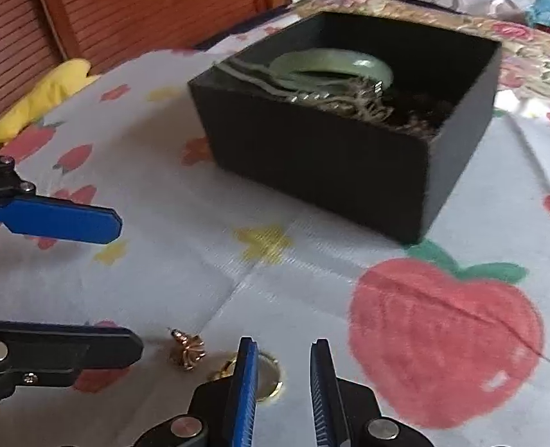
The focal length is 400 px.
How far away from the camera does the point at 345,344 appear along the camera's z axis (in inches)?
5.54

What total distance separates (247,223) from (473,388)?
127 millimetres

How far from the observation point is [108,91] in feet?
1.195

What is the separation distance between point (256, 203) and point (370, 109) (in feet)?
0.261

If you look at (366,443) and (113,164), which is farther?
(113,164)

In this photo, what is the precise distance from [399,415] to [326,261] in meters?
0.074

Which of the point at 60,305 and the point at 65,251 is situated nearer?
the point at 60,305

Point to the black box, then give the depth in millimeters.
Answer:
(351, 162), 157 millimeters

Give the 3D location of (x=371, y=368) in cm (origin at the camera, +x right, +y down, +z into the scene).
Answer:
(3.5, 5.2, 13.2)

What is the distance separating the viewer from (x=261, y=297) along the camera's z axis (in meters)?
0.162

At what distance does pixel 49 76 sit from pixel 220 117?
21.11 inches

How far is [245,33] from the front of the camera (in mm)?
989

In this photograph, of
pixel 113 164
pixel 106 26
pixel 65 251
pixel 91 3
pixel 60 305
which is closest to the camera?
pixel 60 305

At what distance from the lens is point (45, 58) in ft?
2.462

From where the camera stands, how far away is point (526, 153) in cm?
19.8

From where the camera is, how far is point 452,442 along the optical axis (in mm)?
107

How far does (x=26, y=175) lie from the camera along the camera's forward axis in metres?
0.282

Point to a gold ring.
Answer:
(270,376)

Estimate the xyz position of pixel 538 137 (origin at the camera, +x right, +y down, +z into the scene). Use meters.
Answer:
(0.166, -0.058, 0.207)

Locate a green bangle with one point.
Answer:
(331, 69)
